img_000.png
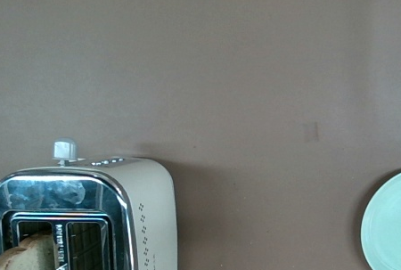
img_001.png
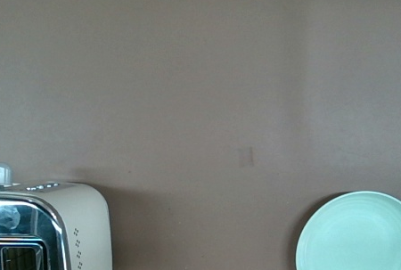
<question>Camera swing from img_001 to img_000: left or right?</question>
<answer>left</answer>
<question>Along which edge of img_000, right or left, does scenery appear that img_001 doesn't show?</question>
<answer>left</answer>
